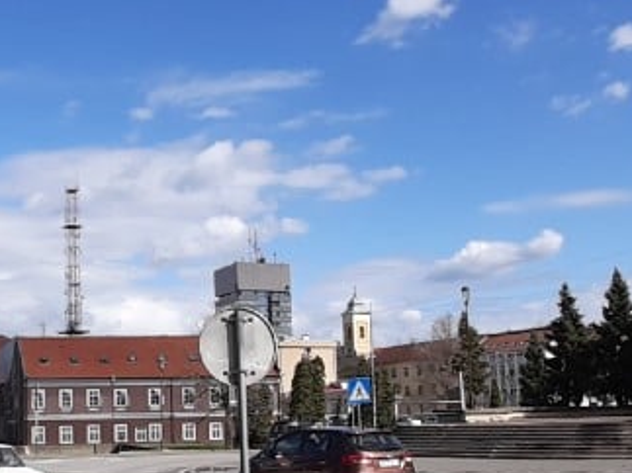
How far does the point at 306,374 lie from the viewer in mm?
79855

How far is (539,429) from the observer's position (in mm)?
43201

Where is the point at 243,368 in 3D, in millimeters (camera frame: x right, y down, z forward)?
(-591, 1056, 8140)

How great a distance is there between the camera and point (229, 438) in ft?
252

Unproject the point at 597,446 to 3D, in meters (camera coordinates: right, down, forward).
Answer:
(9.73, 7.63, 38.84)

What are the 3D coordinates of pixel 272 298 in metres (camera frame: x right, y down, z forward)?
(-3.28, 4.45, 73.51)

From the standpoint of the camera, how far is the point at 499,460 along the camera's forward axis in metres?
38.1

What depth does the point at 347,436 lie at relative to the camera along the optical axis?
20182 mm

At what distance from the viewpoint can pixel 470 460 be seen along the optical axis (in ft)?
127

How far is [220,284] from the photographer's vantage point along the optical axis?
5814cm

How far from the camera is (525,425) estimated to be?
45.4 m

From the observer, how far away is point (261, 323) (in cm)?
852
